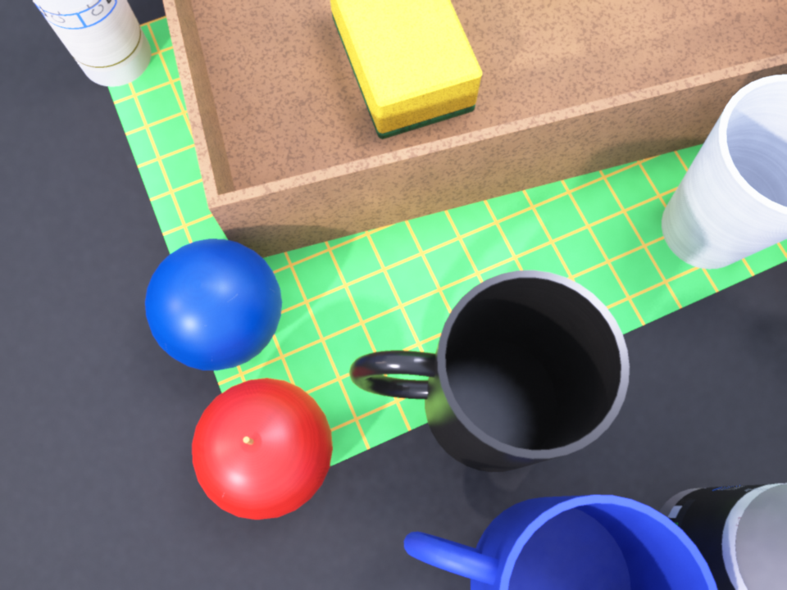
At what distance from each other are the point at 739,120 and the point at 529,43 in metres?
0.144

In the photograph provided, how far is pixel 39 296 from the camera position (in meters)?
0.384

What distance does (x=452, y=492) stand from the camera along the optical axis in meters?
0.353

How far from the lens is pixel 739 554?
259 mm

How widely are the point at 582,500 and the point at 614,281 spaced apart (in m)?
0.161

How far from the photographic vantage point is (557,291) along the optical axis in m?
0.278

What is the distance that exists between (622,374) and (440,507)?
0.137 m

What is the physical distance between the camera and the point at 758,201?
295 millimetres

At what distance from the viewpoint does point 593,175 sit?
405mm

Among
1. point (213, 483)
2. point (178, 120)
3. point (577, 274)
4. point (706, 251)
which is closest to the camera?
point (213, 483)

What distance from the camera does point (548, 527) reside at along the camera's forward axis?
344mm

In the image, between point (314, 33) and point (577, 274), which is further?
point (314, 33)

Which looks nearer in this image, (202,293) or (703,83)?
(202,293)

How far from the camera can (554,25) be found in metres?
0.432

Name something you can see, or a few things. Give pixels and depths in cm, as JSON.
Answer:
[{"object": "ball", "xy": [213, 304], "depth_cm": 31.5}]

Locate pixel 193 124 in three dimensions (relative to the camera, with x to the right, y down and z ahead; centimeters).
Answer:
(-9.7, -8.2, 33.0)

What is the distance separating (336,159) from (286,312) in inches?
3.81

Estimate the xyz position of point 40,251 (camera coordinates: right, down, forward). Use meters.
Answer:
(-0.202, -0.025, 0.391)
